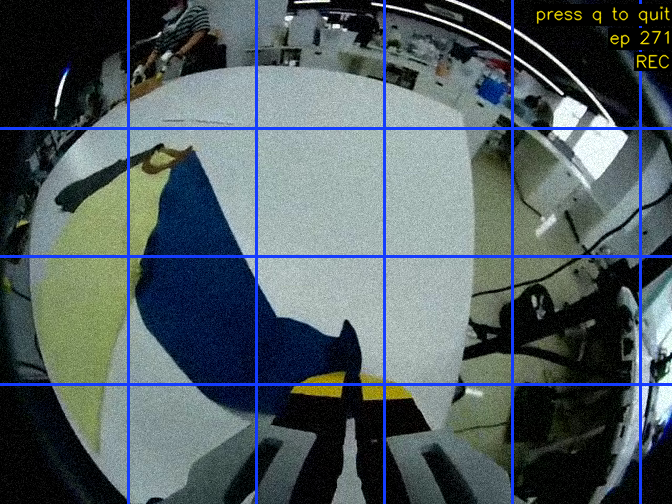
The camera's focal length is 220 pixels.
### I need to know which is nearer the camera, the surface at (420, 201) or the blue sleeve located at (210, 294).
the blue sleeve located at (210, 294)

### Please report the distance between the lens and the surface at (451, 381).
~6.5 in

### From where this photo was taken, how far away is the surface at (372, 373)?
~6.4 in

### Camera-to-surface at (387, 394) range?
~3.3 in

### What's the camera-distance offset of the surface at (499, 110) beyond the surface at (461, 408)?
~16.5 in

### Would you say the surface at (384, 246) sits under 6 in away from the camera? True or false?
false

